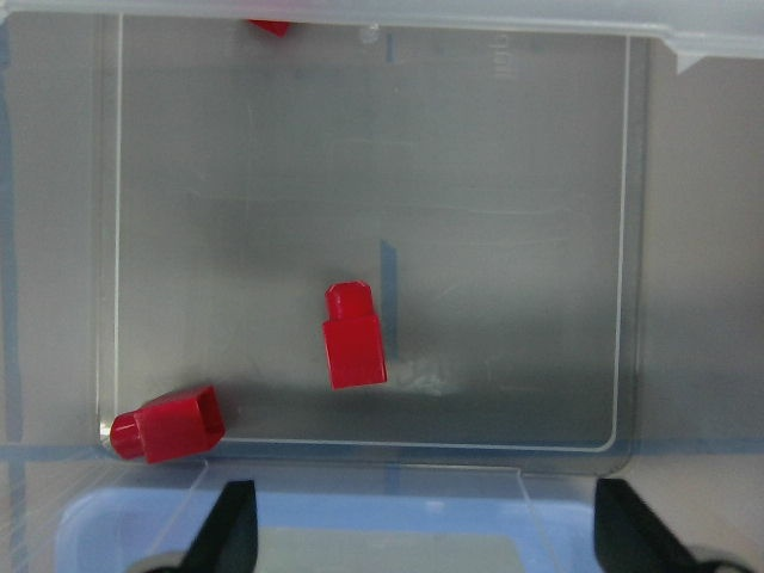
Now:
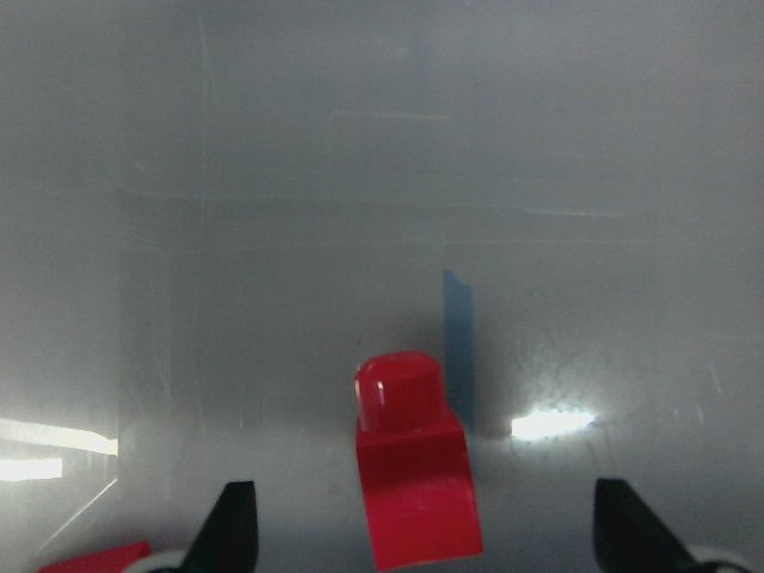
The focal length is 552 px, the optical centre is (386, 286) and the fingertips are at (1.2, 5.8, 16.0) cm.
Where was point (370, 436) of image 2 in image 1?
[330, 321]
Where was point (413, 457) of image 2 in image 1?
[352, 331]
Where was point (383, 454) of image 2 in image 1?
[336, 329]
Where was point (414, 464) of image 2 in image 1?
[352, 335]
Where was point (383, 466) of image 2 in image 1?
[336, 335]
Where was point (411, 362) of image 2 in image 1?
[354, 285]
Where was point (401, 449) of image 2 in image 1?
[346, 327]
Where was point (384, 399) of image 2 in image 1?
[340, 303]
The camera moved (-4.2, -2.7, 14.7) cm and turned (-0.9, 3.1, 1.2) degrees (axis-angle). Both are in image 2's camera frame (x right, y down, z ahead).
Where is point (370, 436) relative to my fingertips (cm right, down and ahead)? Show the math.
Same point in image 1: (330, 321)
Lens distortion: small
Corrected for the turn = (330, 321) rotated by (0.9, -3.1, -1.2) degrees = (300, 314)
Shift in y = 314 - 436 = -122 px
Pixels from centre = 314 - 286 = 28 px
Depth = (focal length × move down - pixels from centre × move ahead) / shift = (552 × (-2.7) - 28 × 14.7) / (-122) = (-1490.4 - 411.6) / (-122) = -1902 / (-122) = 15.6 cm
Right of the camera = (x - centre x) × depth / focal length = (370 - 386) × 15.6 / 552 = -0.5 cm
Down from the camera = (y - centre y) × depth / focal length = (436 - 286) × 15.6 / 552 = 4.2 cm
Offset = (right, down, depth) - fingertips = (-0.5, 4.2, 15.6) - (1.2, 5.8, 16.0) = (-1.7, -1.6, -0.4) cm
Between the fingers? maybe
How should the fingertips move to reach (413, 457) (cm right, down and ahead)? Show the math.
Same point in image 1: (352, 331)
Lens distortion: small
Corrected for the turn = (352, 331) rotated by (0.9, -3.1, -1.2) degrees = (323, 323)
Shift in y = 323 - 457 = -134 px
Pixels from centre = 323 - 286 = 37 px
Depth = (focal length × move down - pixels from centre × move ahead) / shift = (552 × (-2.7) - 37 × 14.7) / (-134) = (-1490.4 - 543.9) / (-134) = -2034.3 / (-134) = 15.2 cm
Right of the camera = (x - centre x) × depth / focal length = (413 - 386) × 15.2 / 552 = 0.7 cm
Down from the camera = (y - centre y) × depth / focal length = (457 - 286) × 15.2 / 552 = 4.7 cm
Offset = (right, down, depth) - fingertips = (0.7, 4.7, 15.2) - (1.2, 5.8, 16.0) = (-0.5, -1.1, -0.8) cm
Between the fingers? maybe
